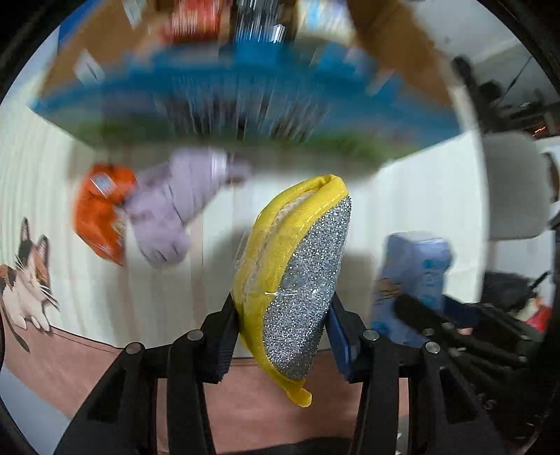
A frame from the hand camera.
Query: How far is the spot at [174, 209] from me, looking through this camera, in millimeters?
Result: 154 millimetres
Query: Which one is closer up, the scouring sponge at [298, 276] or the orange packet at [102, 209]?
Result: The scouring sponge
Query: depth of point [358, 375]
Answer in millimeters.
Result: 60 millimetres
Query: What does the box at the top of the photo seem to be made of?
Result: It seems to be made of cardboard.
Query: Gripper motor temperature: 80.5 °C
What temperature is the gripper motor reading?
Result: The gripper motor reads 80.5 °C.
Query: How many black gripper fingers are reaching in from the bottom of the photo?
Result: There are two black gripper fingers.
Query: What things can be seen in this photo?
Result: There is a yellow and silver item between black gripper fingers, an orange item, a crumpled purple item, a blue item, an open box with things in it, and a cat picture on the surface.
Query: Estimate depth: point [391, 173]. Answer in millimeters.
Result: 203 millimetres
